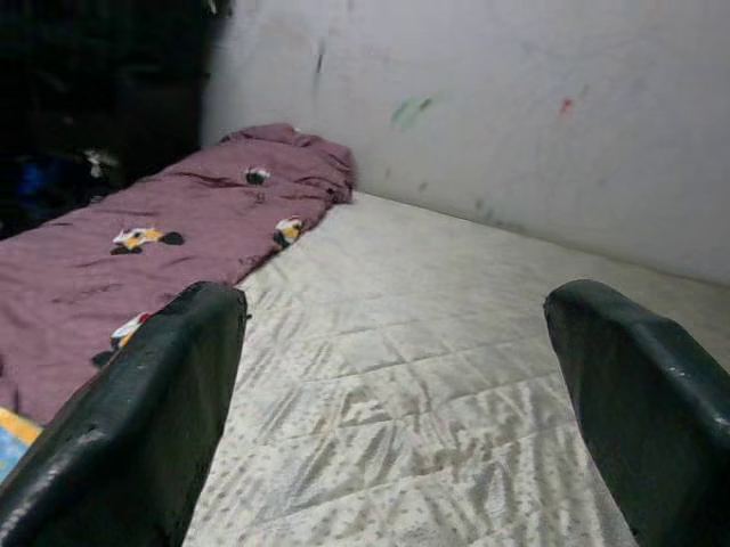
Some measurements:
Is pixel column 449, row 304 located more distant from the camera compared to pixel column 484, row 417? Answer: yes
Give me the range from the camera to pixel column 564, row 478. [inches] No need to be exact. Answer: 22 in
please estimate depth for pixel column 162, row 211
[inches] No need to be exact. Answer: 39 in
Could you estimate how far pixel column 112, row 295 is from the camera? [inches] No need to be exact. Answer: 28 in
